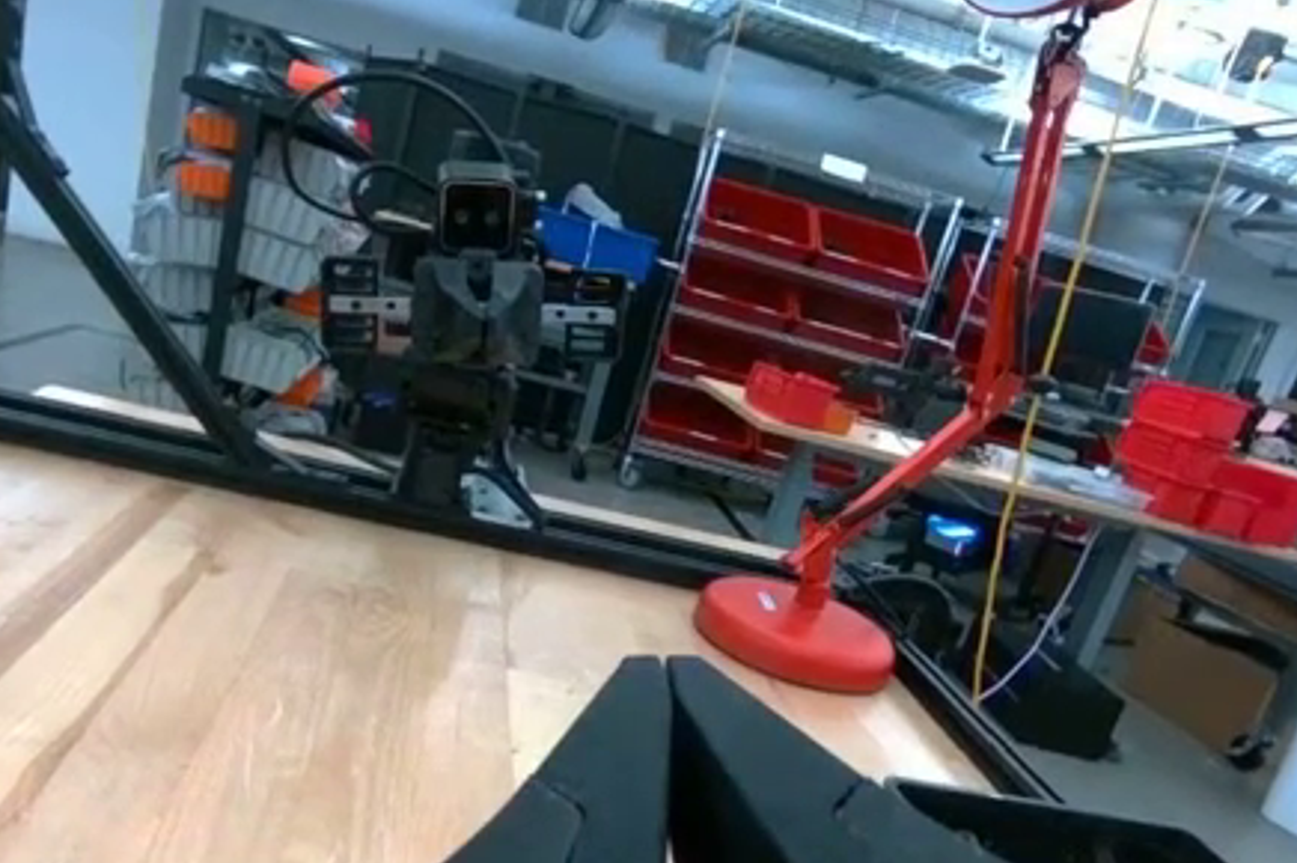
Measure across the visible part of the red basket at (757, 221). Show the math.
Physical size ~ 54.5 cm
Opposite edges: (705, 205), (817, 236)
Size in the image = sqrt((817 - 705)**2 + (236 - 205)**2) = 116 px
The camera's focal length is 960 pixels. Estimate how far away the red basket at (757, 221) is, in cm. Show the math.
Depth = focal length * physical size / size in the image = 960 * 54.5 / 116 = 451.0 cm
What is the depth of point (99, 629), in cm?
48.6
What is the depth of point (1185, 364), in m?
5.061
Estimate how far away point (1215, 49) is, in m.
4.675
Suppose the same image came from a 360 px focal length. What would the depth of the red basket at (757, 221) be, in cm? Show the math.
Depth = focal length * physical size / size in the image = 360 * 54.5 / 116 = 169.1 cm
